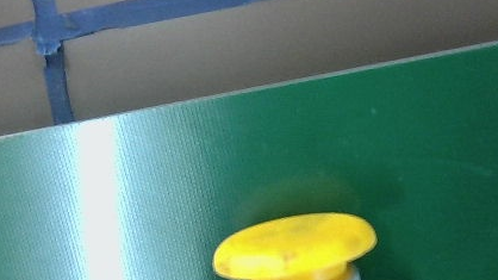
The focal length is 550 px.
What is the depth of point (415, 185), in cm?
14.8
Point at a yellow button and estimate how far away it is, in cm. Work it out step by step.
Location: (294, 254)
Opposite edges: (215, 267), (375, 243)
Size in the image = √((375 - 215)² + (267 - 243)²) = 162 px
Physical size ≈ 4.2 cm
Distance from the camera = focal length × physical size / size in the image = 550 × 4.2 / 162 = 14.3 cm
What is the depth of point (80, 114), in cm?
22.3
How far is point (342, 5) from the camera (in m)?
0.211
